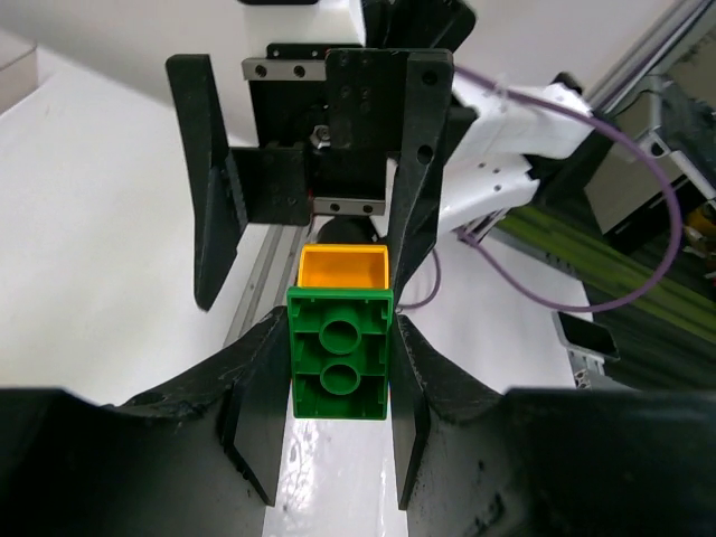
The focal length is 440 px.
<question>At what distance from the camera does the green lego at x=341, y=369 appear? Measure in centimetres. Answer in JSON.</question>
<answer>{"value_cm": 14.7}</answer>
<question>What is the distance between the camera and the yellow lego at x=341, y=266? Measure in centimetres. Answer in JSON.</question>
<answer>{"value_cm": 16.6}</answer>
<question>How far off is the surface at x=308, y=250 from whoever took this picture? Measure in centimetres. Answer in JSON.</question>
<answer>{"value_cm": 16.4}</answer>
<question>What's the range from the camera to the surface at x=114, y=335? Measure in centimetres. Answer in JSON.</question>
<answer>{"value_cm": 45.7}</answer>
